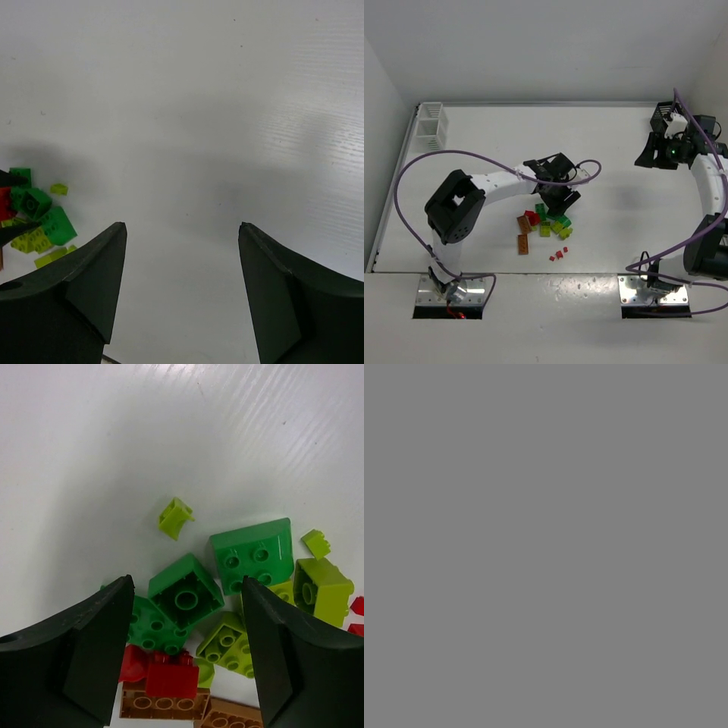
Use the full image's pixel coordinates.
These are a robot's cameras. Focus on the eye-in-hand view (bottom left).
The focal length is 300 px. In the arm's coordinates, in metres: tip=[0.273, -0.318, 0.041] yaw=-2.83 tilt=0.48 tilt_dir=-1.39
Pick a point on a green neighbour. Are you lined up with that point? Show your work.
Green neighbour: pixel (150, 629)
Going straight down, the gripper lands at: (185, 570)
Error right in the picture ≈ -0.023 m
Error up in the picture ≈ -0.046 m
Picture right, in the arm's axes = (cos(yaw), sin(yaw)) = (cos(-2.83), sin(-2.83)) = (-0.952, -0.307)
Picture up, in the arm's axes = (-sin(yaw), cos(yaw)) = (0.307, -0.952)
Move = error right × picture right + error up × picture up = -0.023 × (-0.952, -0.307) + (-0.046) × (0.307, -0.952) = (0.008, 0.051) m
Target = tip + move = (0.273, -0.318) + (0.008, 0.051) = (0.281, -0.267) m
Distance to move = √(0.008² + 0.051²) = 0.052 m
Lined up (within 0.02 m)? 0.052 ≥ 0.02, so no
